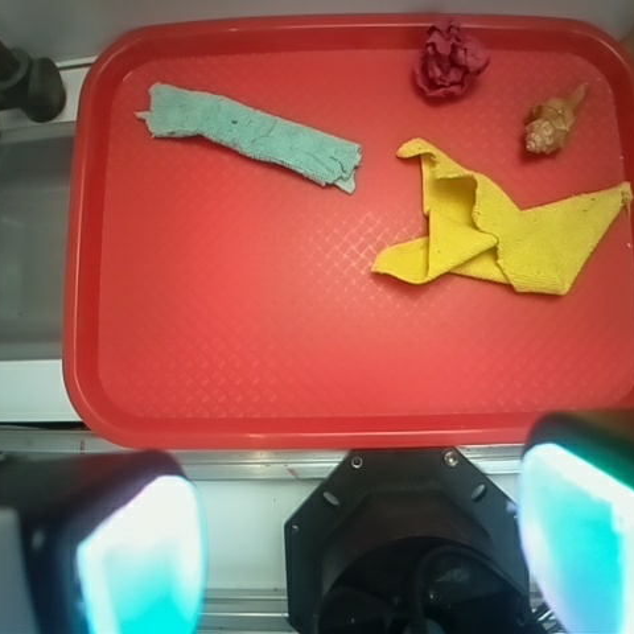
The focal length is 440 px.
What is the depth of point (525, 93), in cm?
31.3
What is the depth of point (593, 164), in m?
0.31
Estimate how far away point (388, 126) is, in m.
0.31
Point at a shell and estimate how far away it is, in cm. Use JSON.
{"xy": [552, 122], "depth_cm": 28.6}
